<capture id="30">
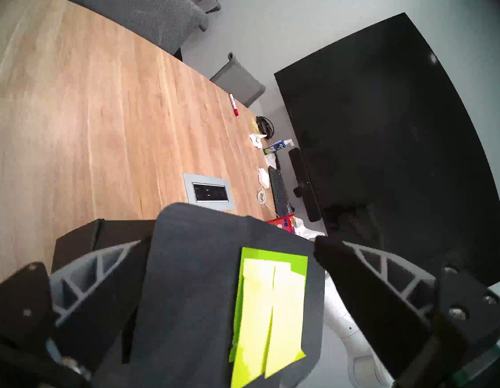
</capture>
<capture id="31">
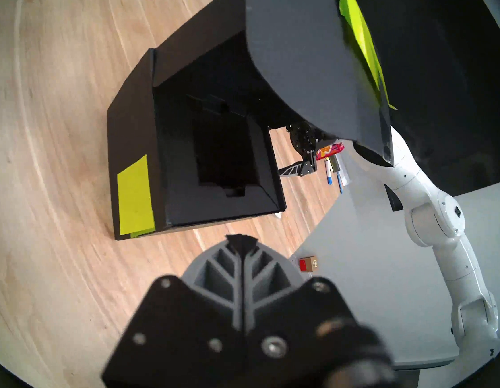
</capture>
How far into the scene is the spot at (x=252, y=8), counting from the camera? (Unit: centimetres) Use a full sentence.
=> The spot at (x=252, y=8) is at a depth of 8.1 centimeters.
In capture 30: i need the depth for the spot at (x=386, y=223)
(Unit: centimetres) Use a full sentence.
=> Relative to the camera, the spot at (x=386, y=223) sits at a depth of 111.1 centimeters.
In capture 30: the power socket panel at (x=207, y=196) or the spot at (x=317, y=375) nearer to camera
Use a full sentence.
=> When the power socket panel at (x=207, y=196) and the spot at (x=317, y=375) are compared by distance to the camera, the closer is the power socket panel at (x=207, y=196).
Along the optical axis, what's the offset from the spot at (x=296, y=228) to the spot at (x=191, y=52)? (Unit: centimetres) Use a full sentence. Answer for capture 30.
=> Depth-wise, the spot at (x=191, y=52) exceeds the spot at (x=296, y=228) by 89.4 centimeters.
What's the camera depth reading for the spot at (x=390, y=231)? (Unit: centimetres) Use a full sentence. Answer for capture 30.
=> The scene depth at the spot at (x=390, y=231) is 109.8 centimeters.
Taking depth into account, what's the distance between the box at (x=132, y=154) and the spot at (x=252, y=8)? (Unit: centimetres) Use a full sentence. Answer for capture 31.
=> Going straight from the box at (x=132, y=154) to the spot at (x=252, y=8) covers 21.7 centimeters.
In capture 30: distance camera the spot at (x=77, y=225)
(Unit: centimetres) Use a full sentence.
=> The spot at (x=77, y=225) has a depth from the camera of 34.0 centimeters.
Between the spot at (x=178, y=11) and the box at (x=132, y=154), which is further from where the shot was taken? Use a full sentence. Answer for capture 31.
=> Of the two, the box at (x=132, y=154) and the spot at (x=178, y=11), the farther is the spot at (x=178, y=11).
